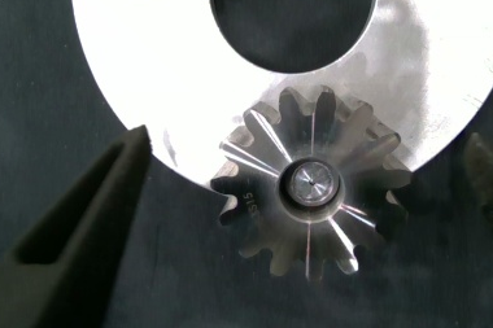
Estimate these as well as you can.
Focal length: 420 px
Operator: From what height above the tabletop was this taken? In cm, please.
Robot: It's 14.2 centimetres up.
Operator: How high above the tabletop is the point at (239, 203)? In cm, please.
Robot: It's 3.6 centimetres up.
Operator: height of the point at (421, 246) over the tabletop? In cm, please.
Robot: Its height is 0.0 centimetres.
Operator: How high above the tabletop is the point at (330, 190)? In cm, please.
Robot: Its height is 3.5 centimetres.
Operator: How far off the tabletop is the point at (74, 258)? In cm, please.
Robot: It's 7.0 centimetres up.
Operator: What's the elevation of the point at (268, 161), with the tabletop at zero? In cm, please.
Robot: It's 3.6 centimetres up.
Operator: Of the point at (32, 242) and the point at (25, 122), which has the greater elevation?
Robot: It's the point at (32, 242).
